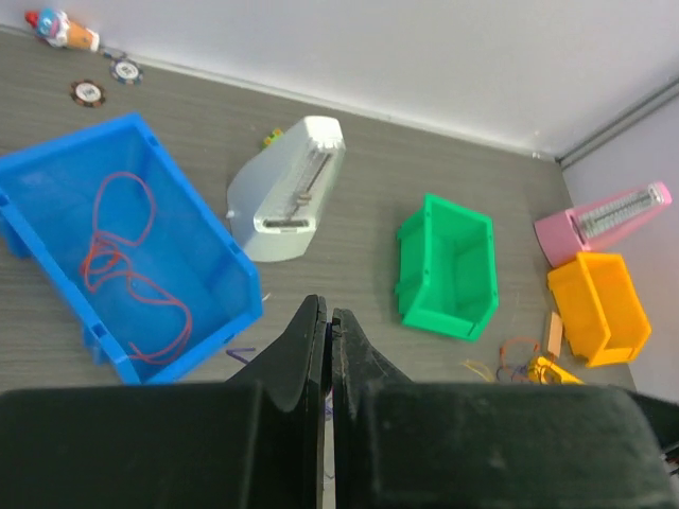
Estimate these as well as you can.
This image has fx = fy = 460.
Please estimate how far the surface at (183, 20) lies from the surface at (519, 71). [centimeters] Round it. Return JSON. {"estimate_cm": 53}
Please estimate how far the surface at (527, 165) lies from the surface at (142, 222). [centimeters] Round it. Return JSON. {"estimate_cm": 75}
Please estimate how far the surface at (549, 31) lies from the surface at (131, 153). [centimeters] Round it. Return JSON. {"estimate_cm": 62}
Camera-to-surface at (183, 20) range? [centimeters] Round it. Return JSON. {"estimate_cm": 59}
